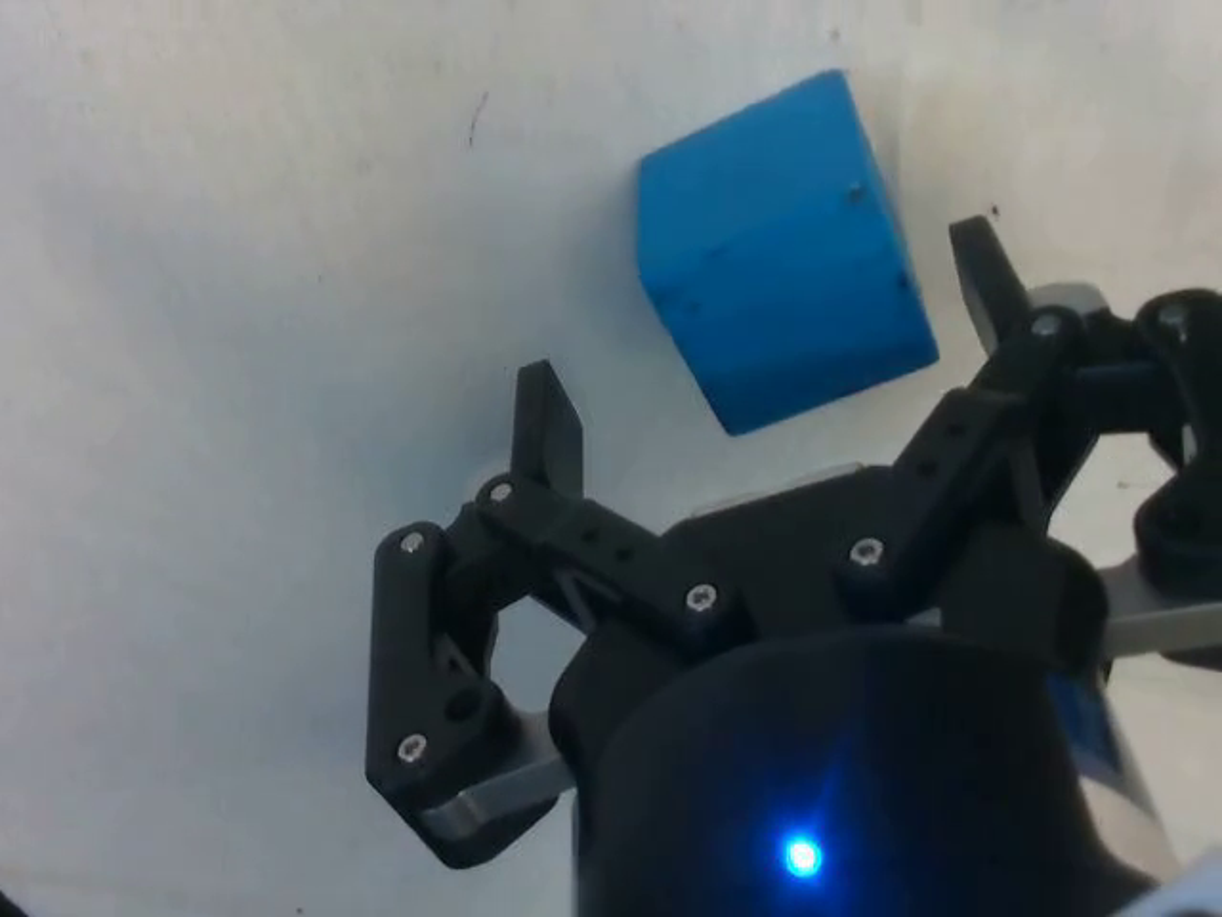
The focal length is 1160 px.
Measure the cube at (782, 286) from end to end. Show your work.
Physical size ≈ 6.8 cm
Endpoints: (722, 120), (825, 403)
Apparent size = sqrt((825 - 722)^2 + (403 - 120)^2) = 301 px
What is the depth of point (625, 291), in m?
0.297
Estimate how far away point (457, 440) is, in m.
0.332
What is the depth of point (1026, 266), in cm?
29.0
